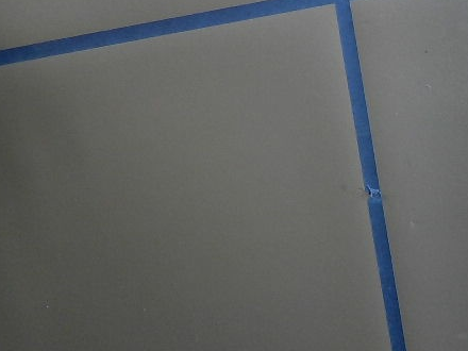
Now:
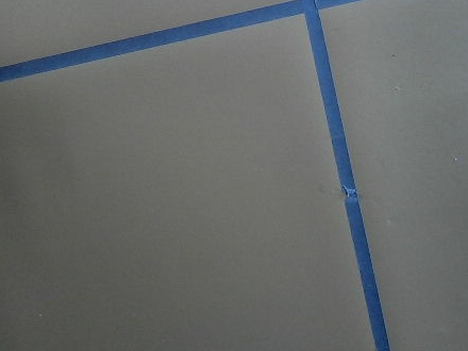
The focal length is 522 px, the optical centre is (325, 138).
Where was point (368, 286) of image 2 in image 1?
[388, 289]
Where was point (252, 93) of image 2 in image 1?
[276, 85]
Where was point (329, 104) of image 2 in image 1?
[356, 100]
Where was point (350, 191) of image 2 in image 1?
[373, 192]
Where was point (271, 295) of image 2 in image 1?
[288, 294]
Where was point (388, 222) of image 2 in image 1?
[412, 225]
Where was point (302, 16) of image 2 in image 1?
[332, 6]
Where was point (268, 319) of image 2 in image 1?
[283, 319]
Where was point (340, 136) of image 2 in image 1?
[366, 134]
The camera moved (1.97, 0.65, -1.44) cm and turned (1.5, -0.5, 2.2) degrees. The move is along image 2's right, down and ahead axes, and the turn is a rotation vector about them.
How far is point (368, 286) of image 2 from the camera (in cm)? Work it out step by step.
Same point in image 1: (388, 289)
Lens distortion: small
Without the rotation = (388, 289) rotated by (-1.5, 0.5, -2.2) degrees = (399, 301)
Parallax in x = 399 - 368 = 31 px
Pixels from centre = 399 - 325 = 74 px
Depth = (focal length * move right - pixels from centre * move ahead) / parallax = (522 * 1.97 - 74 * (-1.44)) / 31 = (1028.34 - (-106.56)) / 31 = 1134.9 / 31 = 36.6 cm
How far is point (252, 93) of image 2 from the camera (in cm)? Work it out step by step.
Same point in image 1: (276, 85)
Lens distortion: small
Without the rotation = (276, 85) rotated by (-1.5, 0.5, -2.2) degrees = (279, 101)
Parallax in x = 279 - 252 = 27 px
Pixels from centre = 279 - 325 = -46 px
Depth = (focal length * move right - pixels from centre * move ahead) / parallax = (522 * 1.97 - (-46) * (-1.44)) / 27 = (1028.34 - 66.24) / 27 = 962.1 / 27 = 35.6 cm
